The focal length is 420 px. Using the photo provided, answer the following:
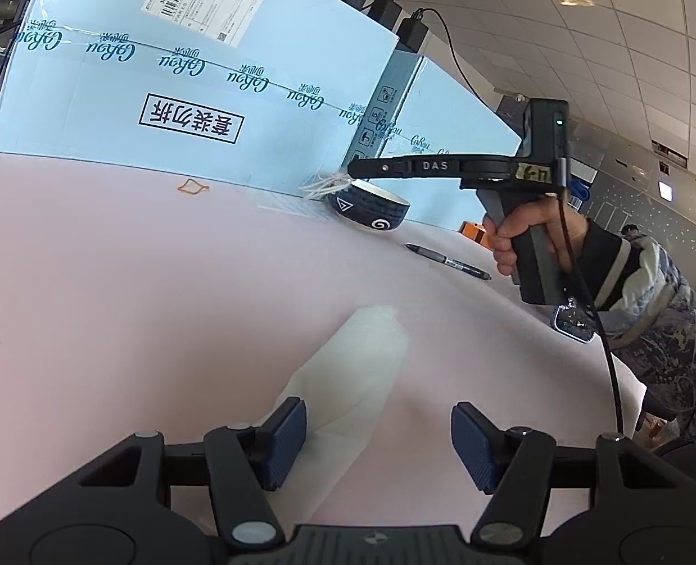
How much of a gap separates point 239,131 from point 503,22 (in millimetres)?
4394

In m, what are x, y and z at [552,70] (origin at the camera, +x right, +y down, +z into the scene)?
(2.384, -2.593, 4.152)

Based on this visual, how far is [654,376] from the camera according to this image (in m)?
0.309

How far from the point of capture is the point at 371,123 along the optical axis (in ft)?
2.144

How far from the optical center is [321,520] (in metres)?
0.124

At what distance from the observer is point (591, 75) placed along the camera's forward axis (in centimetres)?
361.5

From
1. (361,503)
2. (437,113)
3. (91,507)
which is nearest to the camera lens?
(91,507)

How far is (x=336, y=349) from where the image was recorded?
0.761 ft

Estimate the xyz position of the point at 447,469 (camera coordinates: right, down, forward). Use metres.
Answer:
(0.044, 0.084, 0.174)

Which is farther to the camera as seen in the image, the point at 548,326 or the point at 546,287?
the point at 548,326

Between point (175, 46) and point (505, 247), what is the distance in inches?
15.71

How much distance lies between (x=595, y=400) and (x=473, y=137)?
619 millimetres

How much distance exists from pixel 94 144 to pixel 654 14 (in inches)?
129.82

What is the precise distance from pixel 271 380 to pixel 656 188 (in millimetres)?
6332

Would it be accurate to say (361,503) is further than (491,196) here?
No

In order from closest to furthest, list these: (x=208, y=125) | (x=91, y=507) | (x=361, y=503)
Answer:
(x=91, y=507) → (x=361, y=503) → (x=208, y=125)

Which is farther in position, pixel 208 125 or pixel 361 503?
pixel 208 125

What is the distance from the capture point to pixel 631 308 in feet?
0.958

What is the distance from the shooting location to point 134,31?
0.345m

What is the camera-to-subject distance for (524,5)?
2994mm

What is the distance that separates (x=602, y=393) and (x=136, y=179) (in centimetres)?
51.8

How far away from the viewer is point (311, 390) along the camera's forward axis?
0.626 ft

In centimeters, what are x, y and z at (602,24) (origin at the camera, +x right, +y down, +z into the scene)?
(202.2, -217.9, 251.2)
